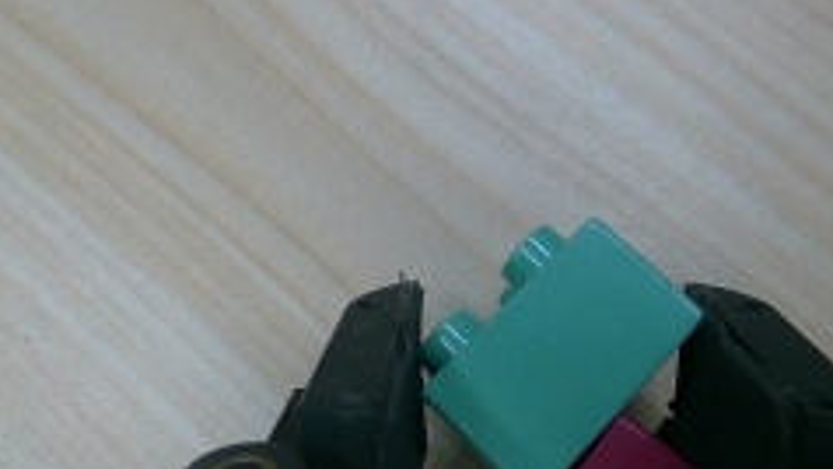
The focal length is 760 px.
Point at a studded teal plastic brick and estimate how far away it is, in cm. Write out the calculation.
Location: (558, 355)
Endpoints: (465, 438), (640, 257)
Size in pixels = sqrt((640 - 465)^2 + (438 - 257)^2) = 252 px
Physical size: about 2.9 cm
Depth = focal length * physical size / size in pixels = 760 * 2.9 / 252 = 8.7 cm
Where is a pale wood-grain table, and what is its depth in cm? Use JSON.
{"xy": [96, 103], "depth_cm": 13.5}
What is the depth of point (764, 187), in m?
0.131
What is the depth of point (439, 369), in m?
0.091
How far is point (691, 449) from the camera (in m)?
0.092
